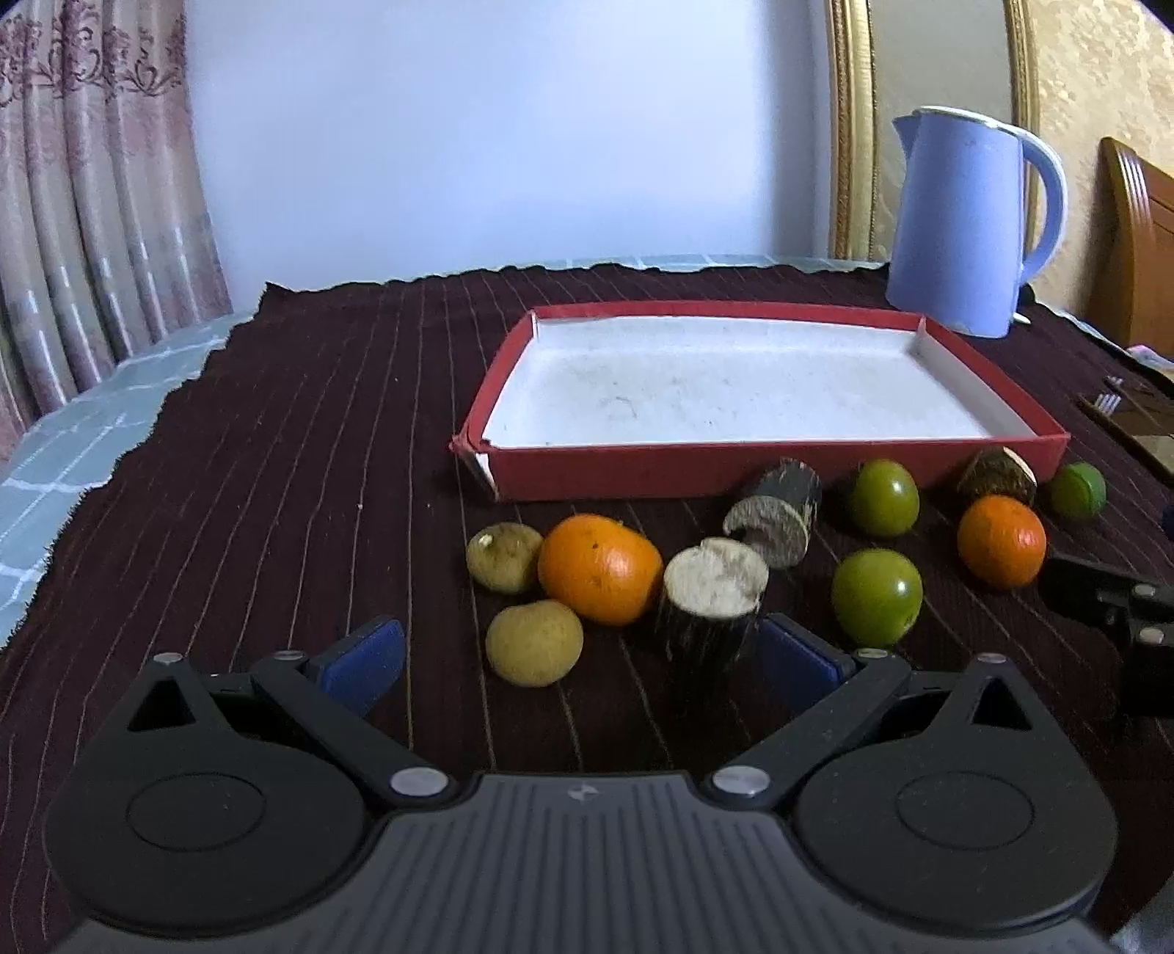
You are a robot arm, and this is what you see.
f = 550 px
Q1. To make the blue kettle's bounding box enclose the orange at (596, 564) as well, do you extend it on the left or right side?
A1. Left

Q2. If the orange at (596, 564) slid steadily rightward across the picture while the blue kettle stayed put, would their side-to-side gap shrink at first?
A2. Yes

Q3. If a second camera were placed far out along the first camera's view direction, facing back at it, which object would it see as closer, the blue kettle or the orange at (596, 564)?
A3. The blue kettle

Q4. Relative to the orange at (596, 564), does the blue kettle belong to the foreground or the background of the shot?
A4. The background

